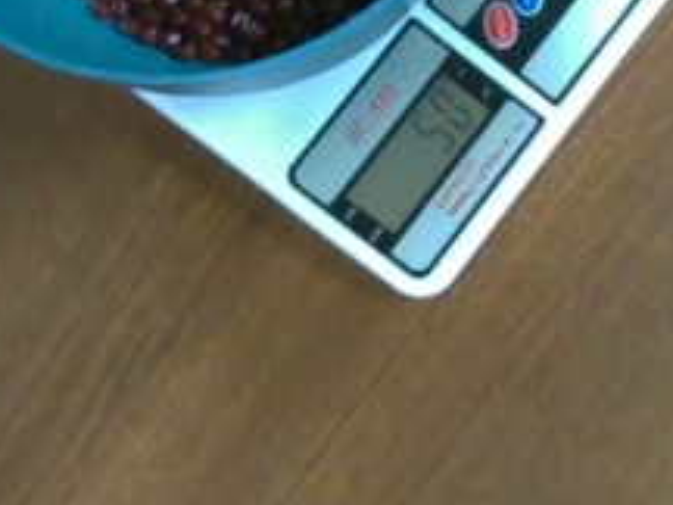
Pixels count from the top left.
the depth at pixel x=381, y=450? 0.336 m
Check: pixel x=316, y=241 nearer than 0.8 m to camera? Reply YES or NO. YES
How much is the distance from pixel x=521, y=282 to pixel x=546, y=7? 0.092 m
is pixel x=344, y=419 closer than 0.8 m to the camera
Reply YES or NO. YES
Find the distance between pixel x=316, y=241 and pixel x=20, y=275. 0.098 m
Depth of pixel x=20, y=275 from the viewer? 0.366 m
